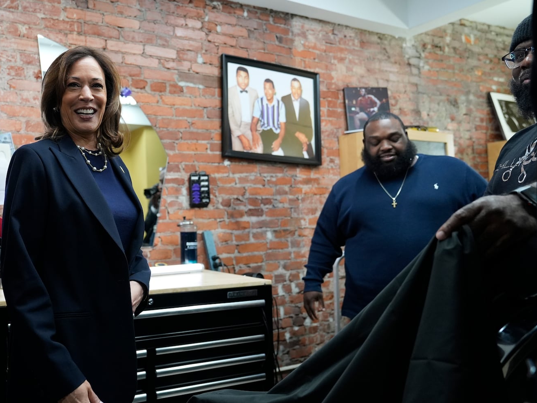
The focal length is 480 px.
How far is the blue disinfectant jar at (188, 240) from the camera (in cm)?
341.4
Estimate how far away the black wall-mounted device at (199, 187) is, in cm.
359.6
